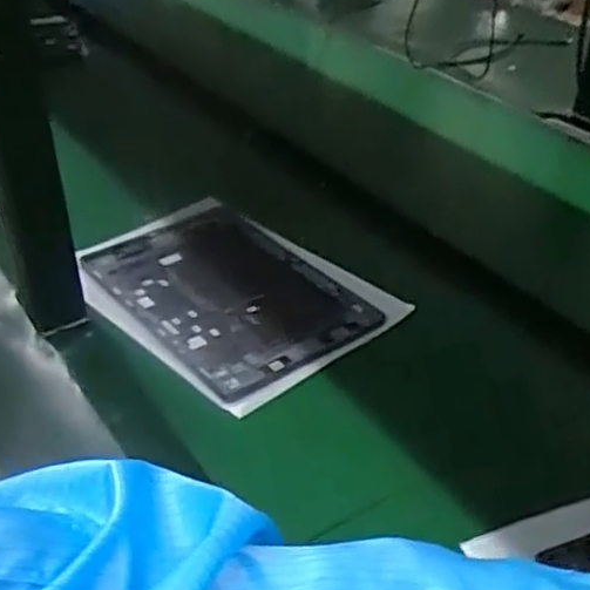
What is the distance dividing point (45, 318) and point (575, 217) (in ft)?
1.791

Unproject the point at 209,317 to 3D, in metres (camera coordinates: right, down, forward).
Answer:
(-0.074, 0.021, 0.679)

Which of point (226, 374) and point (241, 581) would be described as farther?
point (226, 374)

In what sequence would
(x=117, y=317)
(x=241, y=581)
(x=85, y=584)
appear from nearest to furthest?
(x=85, y=584), (x=241, y=581), (x=117, y=317)

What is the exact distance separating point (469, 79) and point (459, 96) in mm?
34

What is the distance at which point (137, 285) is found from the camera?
2.421ft

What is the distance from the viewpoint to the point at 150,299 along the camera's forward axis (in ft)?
2.340

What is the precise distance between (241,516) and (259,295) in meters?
0.460

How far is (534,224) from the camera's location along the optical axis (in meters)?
0.864

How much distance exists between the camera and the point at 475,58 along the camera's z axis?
4.142 feet

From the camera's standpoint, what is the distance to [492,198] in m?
0.891

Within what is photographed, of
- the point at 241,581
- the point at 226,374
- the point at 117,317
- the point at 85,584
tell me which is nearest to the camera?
the point at 85,584

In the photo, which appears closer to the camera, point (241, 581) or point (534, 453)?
point (241, 581)

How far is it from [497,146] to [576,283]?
45.7 cm

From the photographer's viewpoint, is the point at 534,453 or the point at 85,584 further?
the point at 534,453

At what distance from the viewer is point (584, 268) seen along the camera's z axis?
836mm

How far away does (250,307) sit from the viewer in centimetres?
69.7

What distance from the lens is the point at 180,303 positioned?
0.704 metres

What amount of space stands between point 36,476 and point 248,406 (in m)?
0.300

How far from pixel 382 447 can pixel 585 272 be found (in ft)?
1.123

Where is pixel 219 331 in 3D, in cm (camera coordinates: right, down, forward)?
(-6.4, 3.2, 66.9)

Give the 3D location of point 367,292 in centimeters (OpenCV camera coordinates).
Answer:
(6.6, 0.0, 71.5)

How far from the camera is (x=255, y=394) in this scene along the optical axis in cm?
59.7
